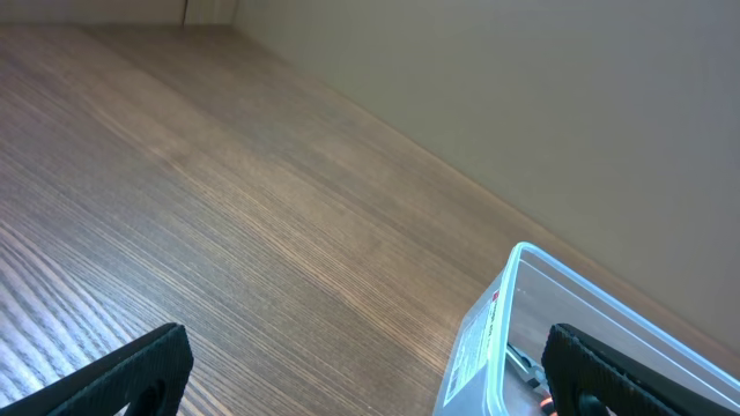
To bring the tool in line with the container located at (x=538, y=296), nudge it right.
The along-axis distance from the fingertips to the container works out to 191mm.
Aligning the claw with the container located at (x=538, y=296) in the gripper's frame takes 147mm right and 141mm down.
